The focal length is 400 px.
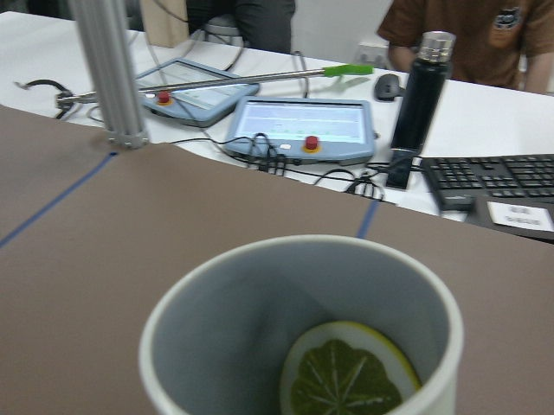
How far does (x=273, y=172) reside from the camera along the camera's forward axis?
721 mm

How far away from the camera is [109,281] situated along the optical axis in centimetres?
44.3

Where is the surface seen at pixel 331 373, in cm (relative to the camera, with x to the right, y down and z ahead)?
(2.0, 6.2, 14.6)

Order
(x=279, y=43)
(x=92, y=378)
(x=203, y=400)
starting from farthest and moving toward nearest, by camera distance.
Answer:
(x=279, y=43) → (x=92, y=378) → (x=203, y=400)

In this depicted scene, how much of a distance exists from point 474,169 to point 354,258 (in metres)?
0.694

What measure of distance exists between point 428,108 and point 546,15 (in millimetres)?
761

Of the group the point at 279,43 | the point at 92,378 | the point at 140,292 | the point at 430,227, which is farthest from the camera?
the point at 279,43

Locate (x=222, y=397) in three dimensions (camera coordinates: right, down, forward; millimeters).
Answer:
(-19, 69, 143)

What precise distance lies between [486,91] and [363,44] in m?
1.394

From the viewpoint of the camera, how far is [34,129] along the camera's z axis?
0.679m

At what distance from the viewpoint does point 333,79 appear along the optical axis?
1.063 metres

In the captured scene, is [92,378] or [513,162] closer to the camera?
[92,378]

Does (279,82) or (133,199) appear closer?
(133,199)

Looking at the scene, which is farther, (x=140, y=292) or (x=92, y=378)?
(x=140, y=292)

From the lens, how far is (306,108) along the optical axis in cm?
89.5

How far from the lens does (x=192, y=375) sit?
0.135 meters

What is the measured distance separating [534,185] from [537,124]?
28.0 cm

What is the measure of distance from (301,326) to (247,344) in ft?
0.074

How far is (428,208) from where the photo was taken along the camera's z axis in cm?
68.5

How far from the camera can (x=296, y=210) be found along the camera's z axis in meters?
0.531

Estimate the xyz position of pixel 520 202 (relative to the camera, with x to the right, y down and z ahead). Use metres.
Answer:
(0.369, -0.005, 0.604)

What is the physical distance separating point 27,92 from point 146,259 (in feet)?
2.628

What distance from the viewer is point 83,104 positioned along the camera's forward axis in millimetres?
951
